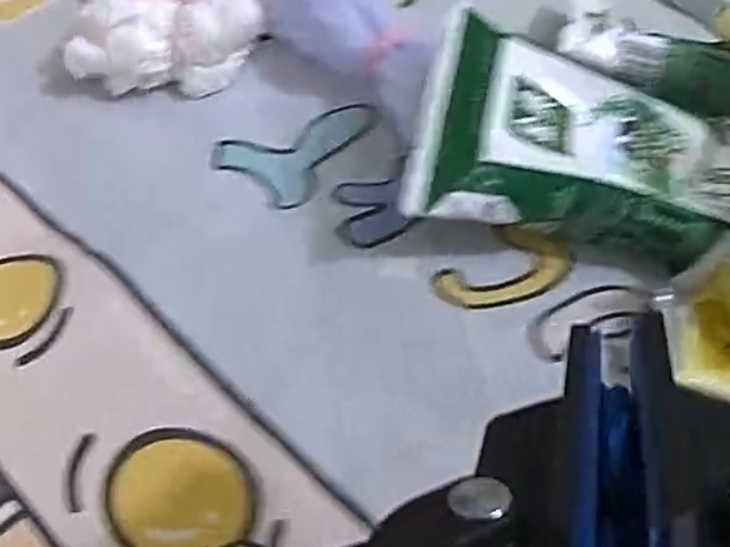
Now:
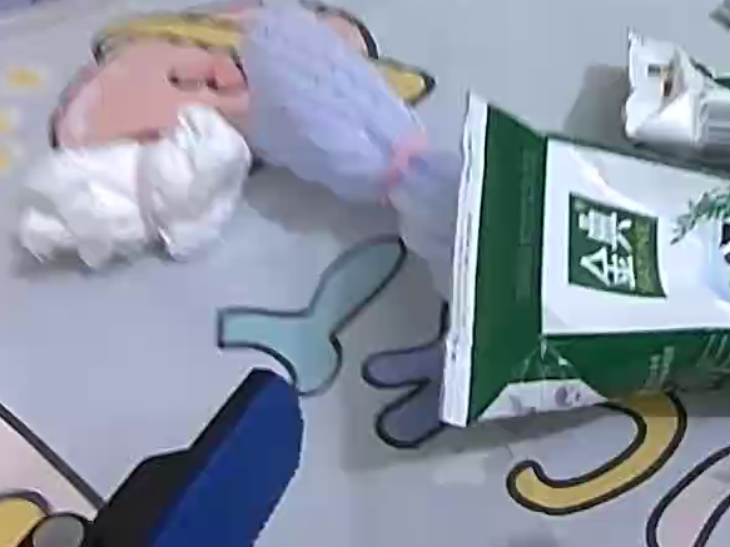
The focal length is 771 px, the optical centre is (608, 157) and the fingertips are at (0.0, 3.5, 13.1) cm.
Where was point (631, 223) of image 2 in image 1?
[555, 106]
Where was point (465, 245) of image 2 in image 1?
[433, 96]
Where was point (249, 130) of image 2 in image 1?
[267, 4]
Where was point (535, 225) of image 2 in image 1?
[486, 90]
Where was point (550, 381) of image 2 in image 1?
[483, 194]
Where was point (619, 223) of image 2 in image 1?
[546, 103]
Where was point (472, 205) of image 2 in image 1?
[443, 71]
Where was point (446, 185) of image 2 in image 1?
[419, 63]
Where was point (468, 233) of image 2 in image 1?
[437, 88]
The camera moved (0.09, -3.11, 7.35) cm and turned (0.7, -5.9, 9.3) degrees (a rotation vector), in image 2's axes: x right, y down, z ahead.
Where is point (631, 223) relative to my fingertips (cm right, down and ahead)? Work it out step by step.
Match in image 1: (555, 106)
Lens distortion: small
With the camera's turn undone = (555, 106) rotated by (-0.7, 5.9, -9.3) degrees = (627, 118)
Disparity in y = 118 − 223 = -105 px
Pixels from centre = 118 − 157 = -39 px
Depth = (focal length × move down − pixels from centre × move ahead) / disparity = (771 × (-3.11) − (-39) × 7.35) / (-105) = (-2397.81 − (-286.65)) / (-105) = -2111.16 / (-105) = 20.1 cm
Right of the camera = (x − centre x) × depth / focal length = (631 − 608) × 20.1 / 771 = 0.6 cm
Down from the camera = (y − centre y) × depth / focal length = (223 − 157) × 20.1 / 771 = 1.7 cm
From the fingertips = (right, down, depth) − fingertips = (0.6, 1.7, 20.1) − (0.0, 3.5, 13.1) = (0.6, -1.8, 7.0) cm
Between the fingers? no
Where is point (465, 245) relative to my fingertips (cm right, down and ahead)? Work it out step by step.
Match in image 1: (433, 96)
Lens distortion: small
With the camera's turn undone = (433, 96) rotated by (-0.7, 5.9, -9.3) degrees = (508, 129)
Disparity in y = 129 − 245 = -116 px
Pixels from centre = 129 − 157 = -28 px
Depth = (focal length × move down − pixels from centre × move ahead) / disparity = (771 × (-3.11) − (-28) × 7.35) / (-116) = (-2397.81 − (-205.8)) / (-116) = -2192.01 / (-116) = 18.9 cm
Right of the camera = (x − centre x) × depth / focal length = (465 − 608) × 18.9 / 771 = -3.5 cm
Down from the camera = (y − centre y) × depth / focal length = (245 − 157) × 18.9 / 771 = 2.2 cm
From the fingertips = (right, down, depth) − fingertips = (-3.5, 2.2, 18.9) − (0.0, 3.5, 13.1) = (-3.5, -1.3, 5.8) cm
Between the fingers? no
